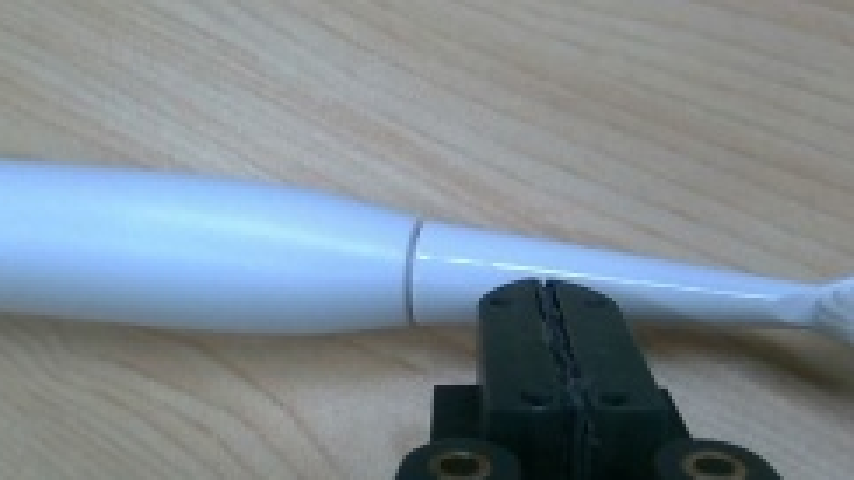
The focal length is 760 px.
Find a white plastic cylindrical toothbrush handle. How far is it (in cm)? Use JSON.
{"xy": [96, 243], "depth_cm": 11.5}
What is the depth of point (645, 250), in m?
0.126
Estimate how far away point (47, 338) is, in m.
0.129
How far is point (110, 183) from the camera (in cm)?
11.9
